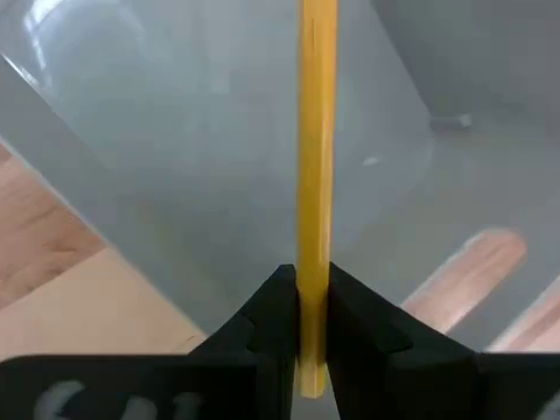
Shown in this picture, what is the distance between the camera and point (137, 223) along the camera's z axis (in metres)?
0.146

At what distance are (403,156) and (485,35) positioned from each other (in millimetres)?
58

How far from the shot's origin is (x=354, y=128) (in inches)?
6.53

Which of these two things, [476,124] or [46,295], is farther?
[476,124]

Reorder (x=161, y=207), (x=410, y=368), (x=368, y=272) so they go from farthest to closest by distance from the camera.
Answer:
(x=368, y=272) → (x=161, y=207) → (x=410, y=368)

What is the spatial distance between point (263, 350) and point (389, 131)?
0.448 feet

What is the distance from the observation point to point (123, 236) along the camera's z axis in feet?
0.478

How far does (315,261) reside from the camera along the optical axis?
0.274 ft

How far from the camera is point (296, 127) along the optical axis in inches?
6.21

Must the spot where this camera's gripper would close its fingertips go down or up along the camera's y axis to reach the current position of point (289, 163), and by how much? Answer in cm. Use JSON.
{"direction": "up", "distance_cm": 3.9}

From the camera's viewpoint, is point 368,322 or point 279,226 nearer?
point 368,322

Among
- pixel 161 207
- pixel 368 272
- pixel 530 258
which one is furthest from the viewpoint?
pixel 368 272

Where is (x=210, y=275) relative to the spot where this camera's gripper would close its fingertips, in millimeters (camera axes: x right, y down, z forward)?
(-37, 8, 51)

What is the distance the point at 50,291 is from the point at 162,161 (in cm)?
6.6

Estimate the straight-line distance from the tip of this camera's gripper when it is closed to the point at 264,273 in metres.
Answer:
0.059

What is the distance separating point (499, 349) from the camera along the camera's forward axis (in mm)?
231

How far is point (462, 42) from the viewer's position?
144 millimetres

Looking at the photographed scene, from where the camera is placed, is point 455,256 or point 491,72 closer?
point 491,72

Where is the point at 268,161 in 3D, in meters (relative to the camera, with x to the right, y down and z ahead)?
(-0.005, -0.020, 0.156)

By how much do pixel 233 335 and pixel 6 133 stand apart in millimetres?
116

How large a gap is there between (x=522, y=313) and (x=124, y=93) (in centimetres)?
14.8

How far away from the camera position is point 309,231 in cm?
8.2

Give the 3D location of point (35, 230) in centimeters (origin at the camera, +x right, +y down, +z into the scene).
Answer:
(-9.0, 0.8, 13.6)

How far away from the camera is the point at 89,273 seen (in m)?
0.145

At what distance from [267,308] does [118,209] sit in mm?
92

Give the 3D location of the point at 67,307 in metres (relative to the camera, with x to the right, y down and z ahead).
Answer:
(-0.083, 0.038, 0.144)

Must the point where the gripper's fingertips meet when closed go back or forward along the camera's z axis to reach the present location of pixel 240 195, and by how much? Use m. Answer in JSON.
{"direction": "forward", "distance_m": 0.046}
